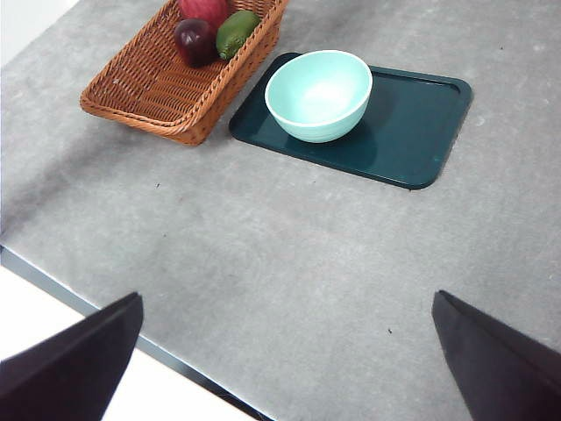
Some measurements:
Is the dark rectangular tray at pixel (x=400, y=144) at a distance of more than 21 cm from the gripper's fingertips, in a straight line?
A. Yes
B. No
A

Relative to the gripper, is the mint-green bowl at pixel (x=318, y=94) positioned on the left or the right in this image?
A. left
B. right
B

To move away from the mint-green bowl at pixel (x=318, y=94), should the gripper go up or down in the image?
A. up
B. down
B

